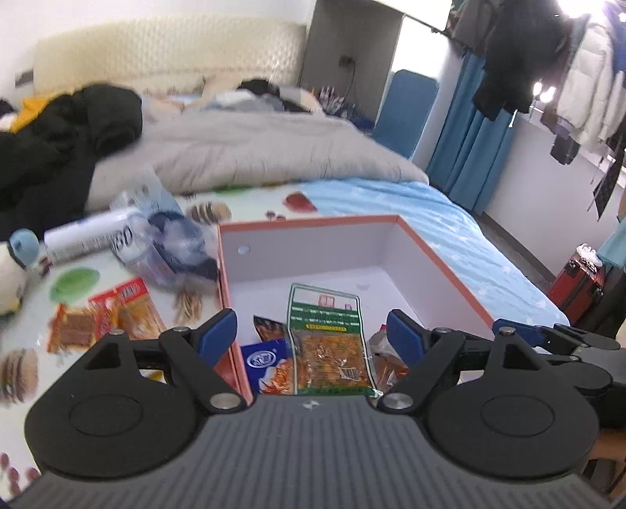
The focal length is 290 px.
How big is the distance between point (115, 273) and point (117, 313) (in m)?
0.11

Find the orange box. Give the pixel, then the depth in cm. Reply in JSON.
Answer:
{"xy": [442, 266], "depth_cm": 39.3}

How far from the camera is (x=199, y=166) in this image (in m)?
0.63

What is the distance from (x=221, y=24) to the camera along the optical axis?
1.32 m

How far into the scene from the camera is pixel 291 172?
725 millimetres

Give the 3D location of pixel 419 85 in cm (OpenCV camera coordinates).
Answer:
(61.3, -92.1, 142.9)

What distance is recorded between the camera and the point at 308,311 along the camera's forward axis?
1.116 feet

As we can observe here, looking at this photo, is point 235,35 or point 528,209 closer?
point 235,35

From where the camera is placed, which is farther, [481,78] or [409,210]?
[481,78]

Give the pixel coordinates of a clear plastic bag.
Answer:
(172, 243)

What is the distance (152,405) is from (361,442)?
4.6 centimetres

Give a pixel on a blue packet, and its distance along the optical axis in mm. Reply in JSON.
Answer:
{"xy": [266, 362], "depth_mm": 279}

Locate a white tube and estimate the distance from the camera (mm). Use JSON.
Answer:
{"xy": [86, 235], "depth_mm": 404}

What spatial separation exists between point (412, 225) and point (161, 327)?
0.59 meters

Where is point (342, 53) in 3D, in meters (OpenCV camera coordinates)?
(0.212, -1.367, 1.747)

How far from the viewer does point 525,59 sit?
2.593 feet

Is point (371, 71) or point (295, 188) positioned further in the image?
point (371, 71)

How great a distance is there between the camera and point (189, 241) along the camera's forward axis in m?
0.41

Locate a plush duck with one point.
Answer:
[12,270]

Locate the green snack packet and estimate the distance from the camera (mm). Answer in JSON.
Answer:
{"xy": [327, 341], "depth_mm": 320}

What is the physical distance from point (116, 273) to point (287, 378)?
34.4 cm

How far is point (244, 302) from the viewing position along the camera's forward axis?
16.75 inches

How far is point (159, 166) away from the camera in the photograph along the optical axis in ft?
1.89
